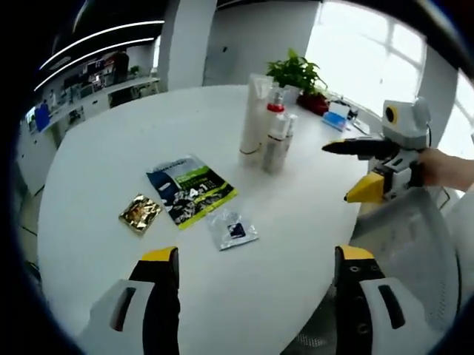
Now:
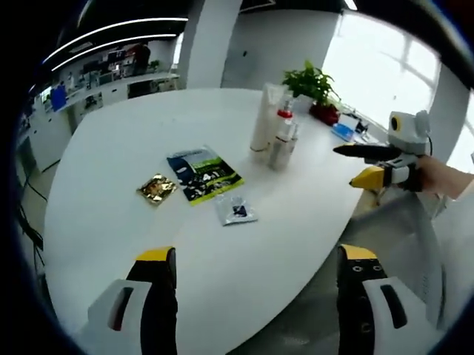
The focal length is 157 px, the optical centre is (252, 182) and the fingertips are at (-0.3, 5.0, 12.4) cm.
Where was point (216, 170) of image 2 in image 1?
[204, 182]
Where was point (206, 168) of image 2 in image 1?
[192, 182]
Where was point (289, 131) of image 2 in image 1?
[284, 128]
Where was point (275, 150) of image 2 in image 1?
[269, 151]
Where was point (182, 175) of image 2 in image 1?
[165, 194]
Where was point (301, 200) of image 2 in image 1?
[303, 206]
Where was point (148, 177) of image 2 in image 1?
[129, 199]
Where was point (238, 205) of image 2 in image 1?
[234, 223]
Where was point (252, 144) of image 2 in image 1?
[242, 146]
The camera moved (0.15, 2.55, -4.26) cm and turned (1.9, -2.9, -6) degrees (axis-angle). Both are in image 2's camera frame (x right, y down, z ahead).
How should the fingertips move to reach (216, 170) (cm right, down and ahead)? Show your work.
Match in image 1: (204, 182)
Lens distortion: small
Without the rotation = (204, 182) rotated by (-1.9, 2.9, 6) degrees = (213, 183)
Disparity in y = 183 - 170 = 13 px
Pixels from centre = 183 - 182 = 1 px
Depth = (focal length × move down - pixels from centre × move ahead) / disparity = (157 × 2.55 - 1 × (-4.26)) / 13 = (400.35 - (-4.26)) / 13 = 404.61 / 13 = 31.1 cm
Right of the camera ≈ -7.3 cm
Down from the camera ≈ -2.5 cm
From the fingertips = (right, down, depth) - fingertips = (-7.3, -2.5, 31.1) - (-0.3, 5.0, 12.4) = (-7.0, -7.5, 18.7) cm
If I closed now, would that point be between the fingertips? no
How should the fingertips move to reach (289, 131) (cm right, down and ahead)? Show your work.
Match in image 1: (284, 128)
Lens distortion: small
Without the rotation = (284, 128) rotated by (-1.9, 2.9, 6) degrees = (297, 137)
Disparity in x = 297 - 289 = 8 px, too small to triangulate
Estimated depth ≈ 30.7 cm
Right of the camera ≈ 7.7 cm
Down from the camera ≈ -10.6 cm
From the fingertips = (right, down, depth) - fingertips = (7.7, -10.6, 30.7) - (-0.3, 5.0, 12.4) = (8.0, -15.6, 18.3) cm
If I closed now, would that point be between the fingertips? no
